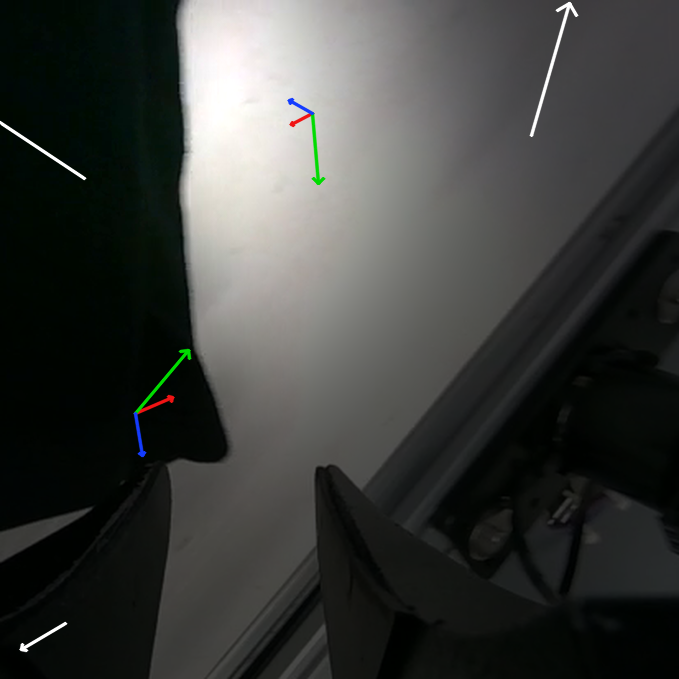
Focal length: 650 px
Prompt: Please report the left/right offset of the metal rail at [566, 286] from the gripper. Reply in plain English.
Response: It comes to 0.146 m to the right.

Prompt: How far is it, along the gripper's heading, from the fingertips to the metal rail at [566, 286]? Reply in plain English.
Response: About 0.159 m, forward only.

